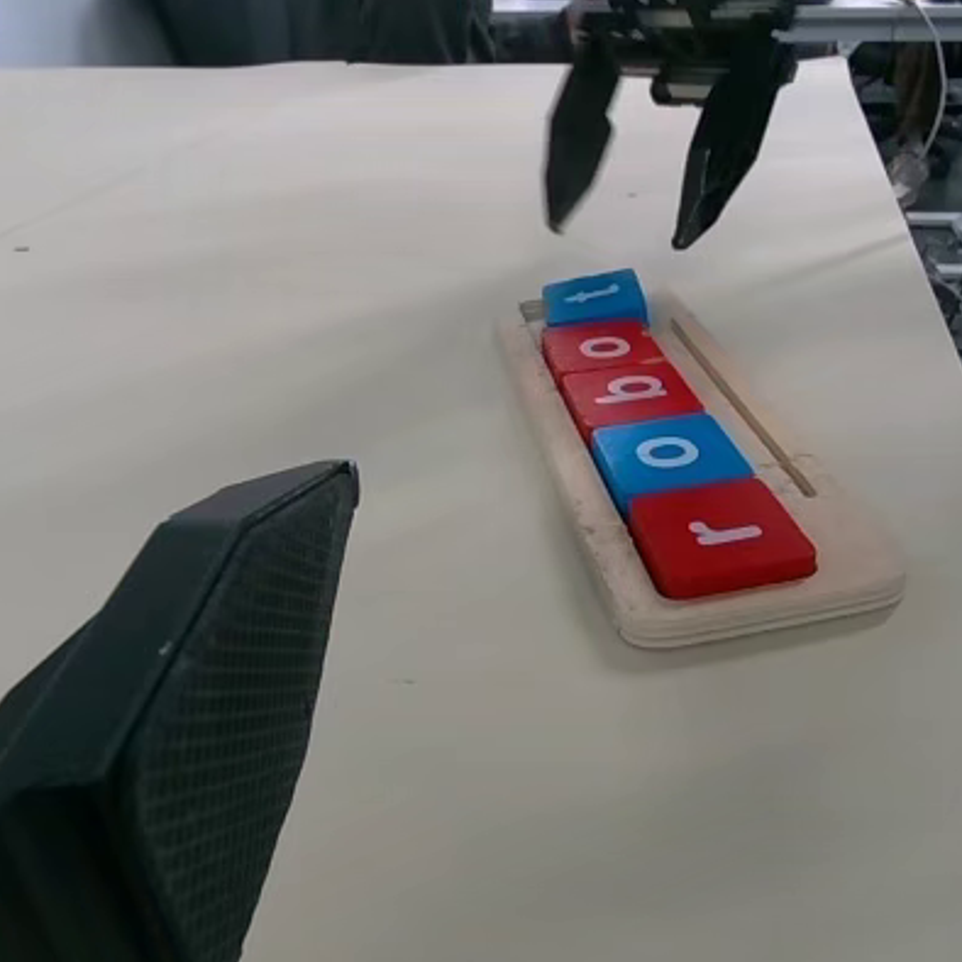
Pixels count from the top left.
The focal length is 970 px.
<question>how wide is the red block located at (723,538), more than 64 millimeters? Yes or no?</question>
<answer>no</answer>
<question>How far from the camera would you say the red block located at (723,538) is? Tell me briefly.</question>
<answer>190 millimeters from the camera.</answer>
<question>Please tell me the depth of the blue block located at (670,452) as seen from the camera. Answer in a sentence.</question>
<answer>I'd say 219 millimeters.</answer>
